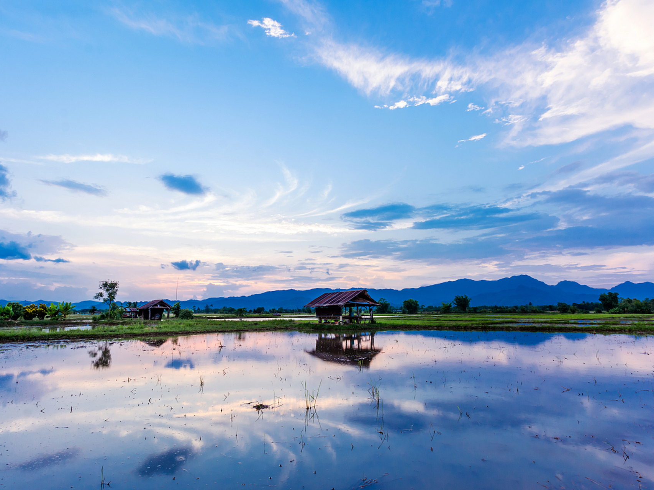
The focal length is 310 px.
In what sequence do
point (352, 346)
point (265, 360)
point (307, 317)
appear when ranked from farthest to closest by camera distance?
1. point (307, 317)
2. point (352, 346)
3. point (265, 360)

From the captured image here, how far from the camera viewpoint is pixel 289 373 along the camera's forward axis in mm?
12997

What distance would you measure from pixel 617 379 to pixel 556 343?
384 inches

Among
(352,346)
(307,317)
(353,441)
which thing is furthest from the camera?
(307,317)

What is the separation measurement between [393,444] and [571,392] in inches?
291

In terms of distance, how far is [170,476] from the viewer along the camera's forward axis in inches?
216

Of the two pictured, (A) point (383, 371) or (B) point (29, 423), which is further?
(A) point (383, 371)

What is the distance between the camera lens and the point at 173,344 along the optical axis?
21347 mm

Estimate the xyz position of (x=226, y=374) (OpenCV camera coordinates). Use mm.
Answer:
(-4177, 5389, 12737)

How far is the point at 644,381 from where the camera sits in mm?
11677

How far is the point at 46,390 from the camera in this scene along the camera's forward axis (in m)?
10.3

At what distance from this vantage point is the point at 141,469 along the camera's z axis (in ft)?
18.8

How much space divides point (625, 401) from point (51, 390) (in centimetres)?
1808

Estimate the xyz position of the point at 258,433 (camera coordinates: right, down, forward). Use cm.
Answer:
(-161, 440, 721)

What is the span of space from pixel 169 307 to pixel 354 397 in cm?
4680

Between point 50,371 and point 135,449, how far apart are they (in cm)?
1026

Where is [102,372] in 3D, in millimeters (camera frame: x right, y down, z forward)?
(-9475, 5413, 12828)

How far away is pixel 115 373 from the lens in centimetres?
1273

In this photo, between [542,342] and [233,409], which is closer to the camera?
[233,409]

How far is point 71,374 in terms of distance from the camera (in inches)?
492

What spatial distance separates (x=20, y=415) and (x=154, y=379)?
13.5ft

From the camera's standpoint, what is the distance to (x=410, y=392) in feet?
33.7

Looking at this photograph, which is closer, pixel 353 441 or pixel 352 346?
pixel 353 441
